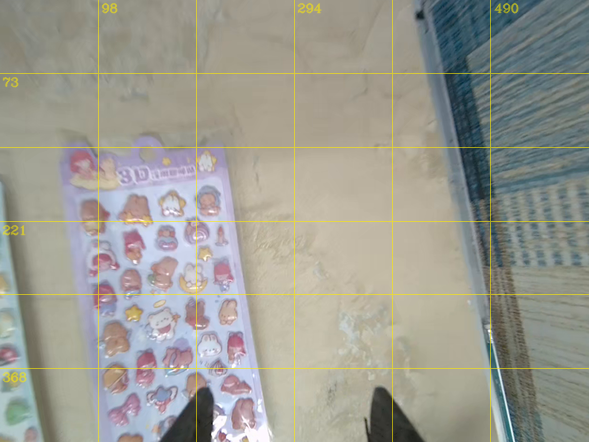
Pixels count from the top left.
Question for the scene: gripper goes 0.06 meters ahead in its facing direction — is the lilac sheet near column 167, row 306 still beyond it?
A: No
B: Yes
B
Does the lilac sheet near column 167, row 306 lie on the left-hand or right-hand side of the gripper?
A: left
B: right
A
